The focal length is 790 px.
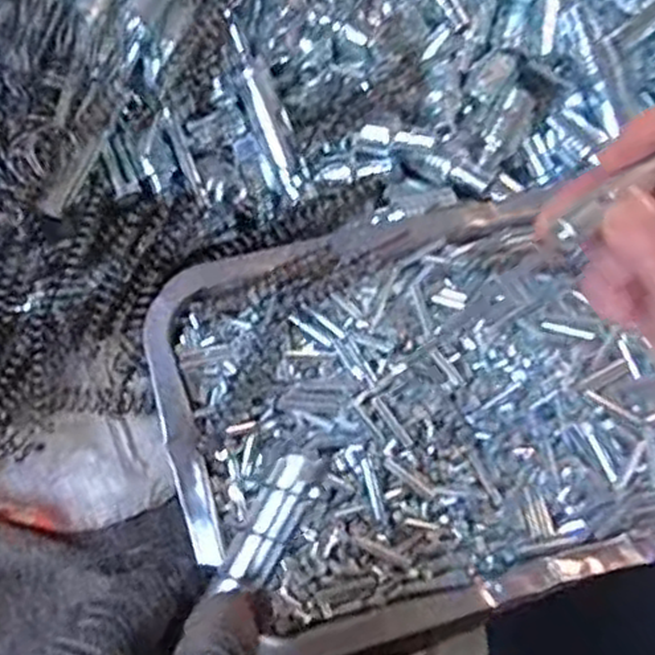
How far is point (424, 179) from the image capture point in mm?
428

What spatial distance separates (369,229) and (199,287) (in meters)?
0.09

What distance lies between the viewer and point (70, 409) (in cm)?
37.6

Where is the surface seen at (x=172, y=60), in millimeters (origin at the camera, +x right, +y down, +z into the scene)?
(-80, -137, 400)

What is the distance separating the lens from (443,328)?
0.40 metres

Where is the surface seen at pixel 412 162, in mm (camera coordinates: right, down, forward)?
(42, -87, 428)

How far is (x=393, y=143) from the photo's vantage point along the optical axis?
414 mm

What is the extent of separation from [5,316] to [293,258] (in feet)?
0.47

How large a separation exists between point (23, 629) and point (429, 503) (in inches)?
7.62

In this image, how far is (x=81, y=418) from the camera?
37.7 centimetres

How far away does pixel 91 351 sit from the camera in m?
0.38

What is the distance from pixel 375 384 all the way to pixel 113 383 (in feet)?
0.42

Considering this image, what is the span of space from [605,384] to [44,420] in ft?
0.88

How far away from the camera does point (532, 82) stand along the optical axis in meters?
0.48

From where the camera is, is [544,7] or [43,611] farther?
[544,7]

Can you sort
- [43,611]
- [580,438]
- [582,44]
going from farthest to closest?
[582,44]
[580,438]
[43,611]

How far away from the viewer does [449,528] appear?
369mm

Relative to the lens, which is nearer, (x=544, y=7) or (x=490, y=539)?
(x=490, y=539)

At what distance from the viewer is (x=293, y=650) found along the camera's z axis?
336 millimetres

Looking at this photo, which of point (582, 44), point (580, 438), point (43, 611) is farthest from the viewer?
point (582, 44)

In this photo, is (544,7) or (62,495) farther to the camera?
(544,7)

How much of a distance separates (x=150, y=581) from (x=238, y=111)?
9.99 inches

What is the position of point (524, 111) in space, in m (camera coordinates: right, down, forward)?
(0.100, -0.113, 0.435)
